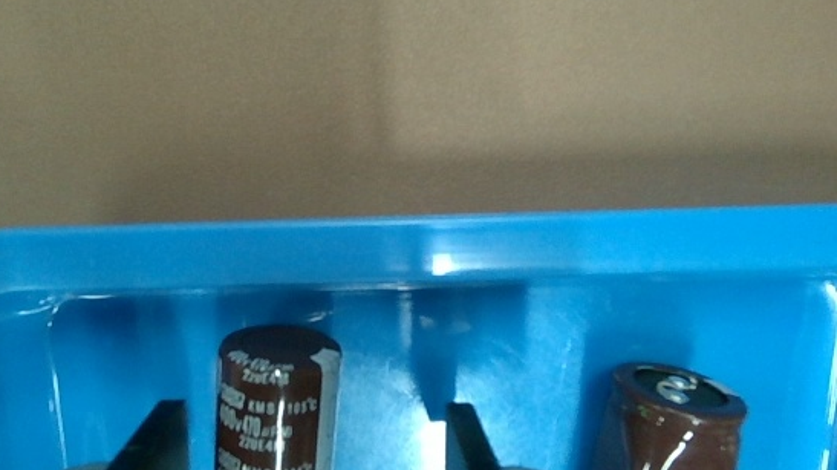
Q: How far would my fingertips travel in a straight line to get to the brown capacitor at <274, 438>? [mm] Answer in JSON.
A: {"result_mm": 37}
